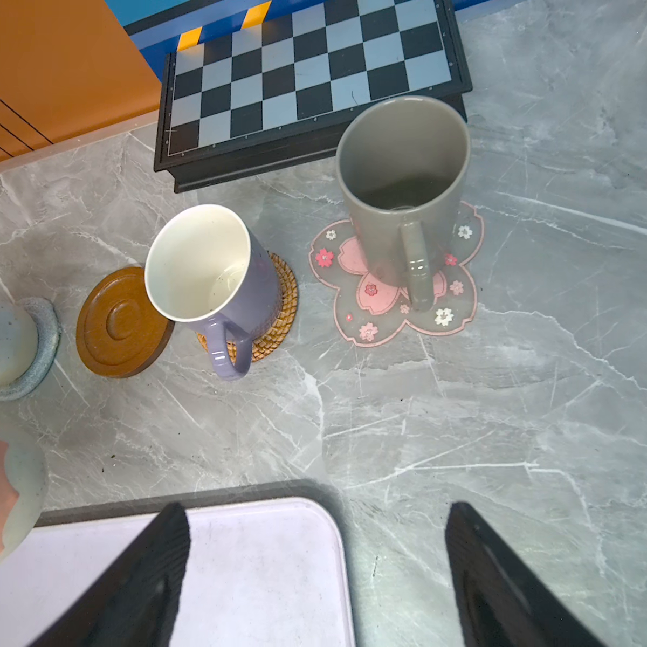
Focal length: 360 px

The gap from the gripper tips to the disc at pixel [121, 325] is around 13.5 in.
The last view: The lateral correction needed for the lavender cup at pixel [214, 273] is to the left.
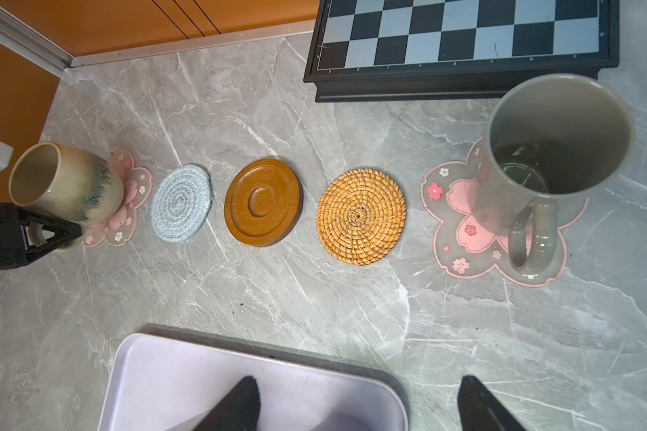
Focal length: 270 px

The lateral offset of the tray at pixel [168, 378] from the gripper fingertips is 9.2 in to the left.
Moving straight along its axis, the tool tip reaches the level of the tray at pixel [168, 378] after 6.7 in.
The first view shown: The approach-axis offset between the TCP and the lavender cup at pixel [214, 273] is 10.2 in.
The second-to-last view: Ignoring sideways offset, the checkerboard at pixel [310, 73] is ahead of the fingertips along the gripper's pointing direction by 14.4 in.
